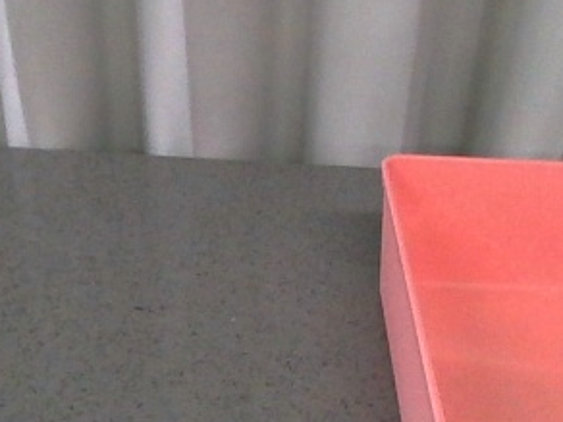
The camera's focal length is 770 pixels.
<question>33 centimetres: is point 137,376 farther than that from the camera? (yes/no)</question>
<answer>Yes.</answer>
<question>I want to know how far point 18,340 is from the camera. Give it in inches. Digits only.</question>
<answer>20.0</answer>
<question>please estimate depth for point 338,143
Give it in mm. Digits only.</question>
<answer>720</answer>
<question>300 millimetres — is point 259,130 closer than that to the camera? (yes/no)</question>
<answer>No.</answer>
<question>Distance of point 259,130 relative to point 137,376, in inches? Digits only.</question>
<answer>12.2</answer>
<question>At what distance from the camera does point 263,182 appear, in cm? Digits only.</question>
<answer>67.9</answer>
